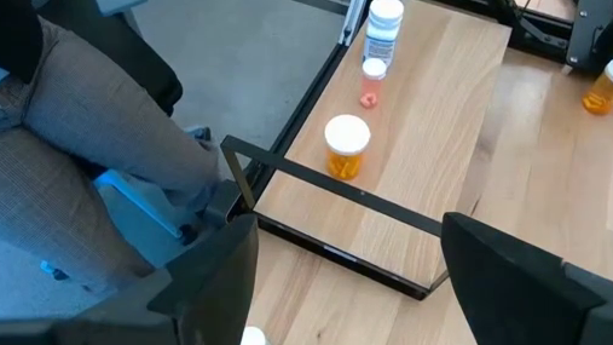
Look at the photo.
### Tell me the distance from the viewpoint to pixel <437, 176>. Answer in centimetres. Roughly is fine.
Depth: 43 centimetres.

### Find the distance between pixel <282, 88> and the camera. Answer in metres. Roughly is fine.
About 1.70 metres from the camera.

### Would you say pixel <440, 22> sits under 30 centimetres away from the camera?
No.

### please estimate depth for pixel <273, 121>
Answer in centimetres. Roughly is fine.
Pixel <273, 121> sits about 162 centimetres away.

